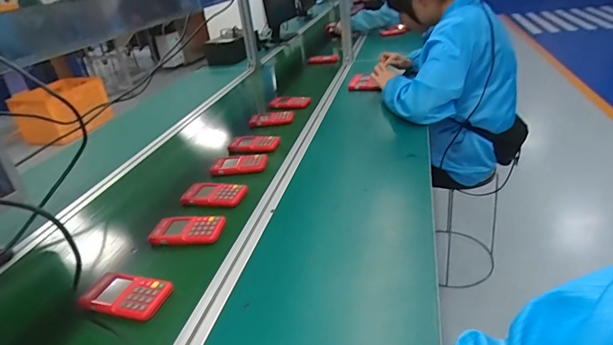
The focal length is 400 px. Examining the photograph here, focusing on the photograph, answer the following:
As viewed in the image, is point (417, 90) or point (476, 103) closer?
point (417, 90)

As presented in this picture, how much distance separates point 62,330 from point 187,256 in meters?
0.286

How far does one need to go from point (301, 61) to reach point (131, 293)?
1771mm

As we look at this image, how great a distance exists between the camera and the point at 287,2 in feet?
6.275

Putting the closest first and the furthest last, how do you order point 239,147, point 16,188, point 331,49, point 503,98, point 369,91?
1. point 16,188
2. point 239,147
3. point 503,98
4. point 369,91
5. point 331,49

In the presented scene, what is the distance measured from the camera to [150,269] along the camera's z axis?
0.906 meters

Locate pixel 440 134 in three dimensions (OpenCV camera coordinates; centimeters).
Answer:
(39.6, -11.2, 117.4)

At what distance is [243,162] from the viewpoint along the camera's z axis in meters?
0.917

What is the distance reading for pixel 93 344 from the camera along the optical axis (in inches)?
33.62

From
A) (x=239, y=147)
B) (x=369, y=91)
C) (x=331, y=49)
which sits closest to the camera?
(x=239, y=147)

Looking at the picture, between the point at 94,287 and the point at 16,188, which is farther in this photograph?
the point at 16,188

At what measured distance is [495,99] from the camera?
1101mm

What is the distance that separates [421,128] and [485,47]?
0.843 feet

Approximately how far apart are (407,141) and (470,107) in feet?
1.013

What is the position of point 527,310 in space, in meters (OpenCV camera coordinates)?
(0.187, 0.116, 0.335)

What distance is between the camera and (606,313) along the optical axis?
275 mm

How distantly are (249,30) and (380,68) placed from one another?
0.609 metres

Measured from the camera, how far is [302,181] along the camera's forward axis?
841 millimetres

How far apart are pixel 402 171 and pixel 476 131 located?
0.422m

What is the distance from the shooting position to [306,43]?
7.677ft

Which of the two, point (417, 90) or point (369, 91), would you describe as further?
point (369, 91)

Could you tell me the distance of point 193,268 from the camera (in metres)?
0.895

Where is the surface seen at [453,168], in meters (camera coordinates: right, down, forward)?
(0.446, -0.013, 1.202)
